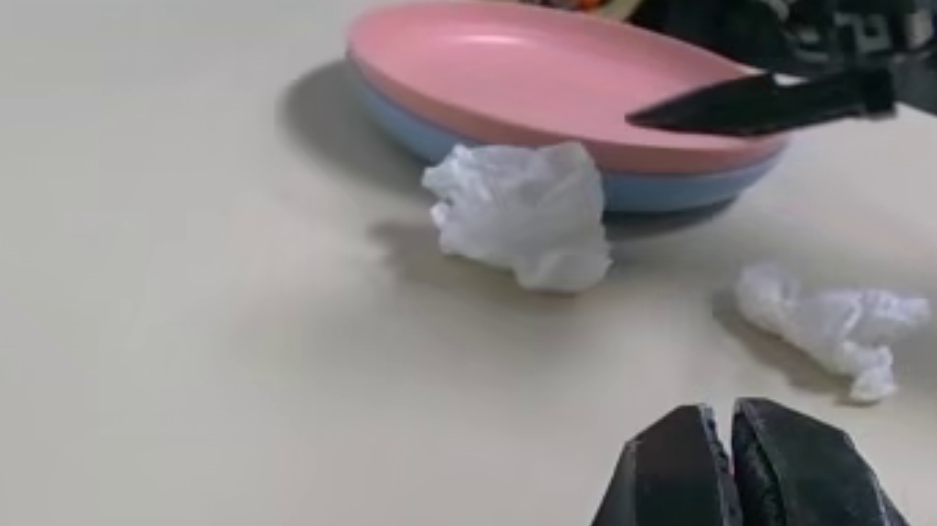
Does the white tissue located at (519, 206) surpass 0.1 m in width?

no

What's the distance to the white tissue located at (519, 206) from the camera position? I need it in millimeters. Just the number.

357

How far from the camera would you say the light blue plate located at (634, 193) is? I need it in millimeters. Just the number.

408

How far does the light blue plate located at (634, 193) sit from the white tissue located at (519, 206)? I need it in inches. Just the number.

2.5

